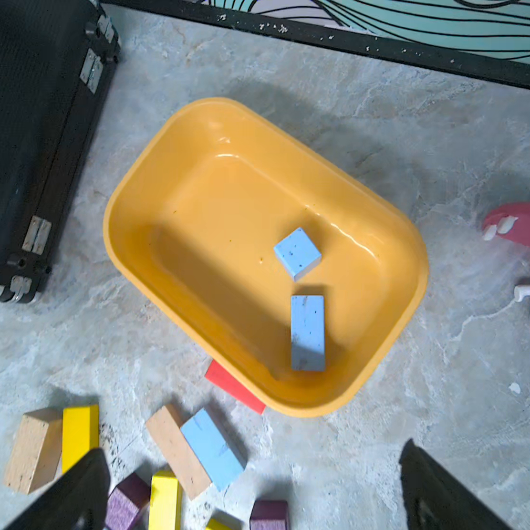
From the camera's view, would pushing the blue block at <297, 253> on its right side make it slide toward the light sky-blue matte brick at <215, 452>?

Yes.

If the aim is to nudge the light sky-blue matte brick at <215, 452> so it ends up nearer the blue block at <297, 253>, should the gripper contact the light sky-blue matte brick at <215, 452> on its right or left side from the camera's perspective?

Left.

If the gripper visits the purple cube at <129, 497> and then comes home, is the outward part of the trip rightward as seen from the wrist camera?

No.

